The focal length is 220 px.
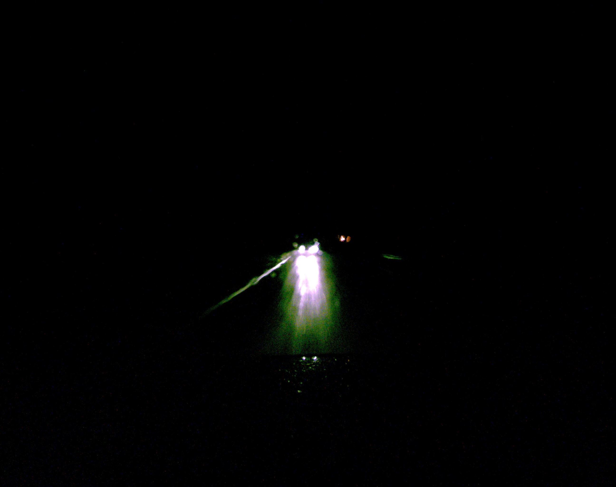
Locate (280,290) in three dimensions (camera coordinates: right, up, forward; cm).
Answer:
(-106, -163, 793)

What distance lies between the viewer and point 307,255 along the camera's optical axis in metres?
28.1

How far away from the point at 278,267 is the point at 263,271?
11.7ft

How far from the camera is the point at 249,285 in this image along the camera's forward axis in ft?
28.3

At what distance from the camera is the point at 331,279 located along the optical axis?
9975 mm

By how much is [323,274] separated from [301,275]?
3.99 feet

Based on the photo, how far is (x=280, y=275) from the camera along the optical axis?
38.2 ft

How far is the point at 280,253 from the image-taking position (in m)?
29.9

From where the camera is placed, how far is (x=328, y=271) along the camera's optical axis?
12.8 meters

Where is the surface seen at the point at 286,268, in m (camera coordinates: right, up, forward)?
(-1.53, -1.54, 14.81)

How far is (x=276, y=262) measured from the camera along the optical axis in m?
16.7

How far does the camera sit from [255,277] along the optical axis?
10.1 meters

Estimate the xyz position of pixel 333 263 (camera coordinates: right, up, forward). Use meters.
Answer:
(1.91, -1.44, 17.34)

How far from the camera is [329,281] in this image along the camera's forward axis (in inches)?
375
